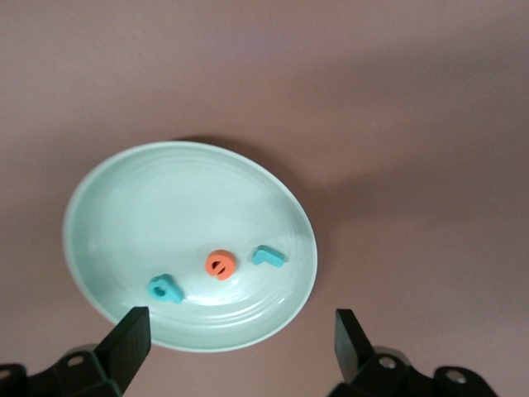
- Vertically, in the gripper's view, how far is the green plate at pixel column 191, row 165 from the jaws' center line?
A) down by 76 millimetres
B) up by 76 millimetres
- B
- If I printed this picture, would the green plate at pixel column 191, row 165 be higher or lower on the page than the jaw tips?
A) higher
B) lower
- A
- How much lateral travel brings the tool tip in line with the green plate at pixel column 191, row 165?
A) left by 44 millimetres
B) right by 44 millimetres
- A
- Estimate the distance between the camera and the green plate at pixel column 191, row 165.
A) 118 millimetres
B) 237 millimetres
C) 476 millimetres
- B
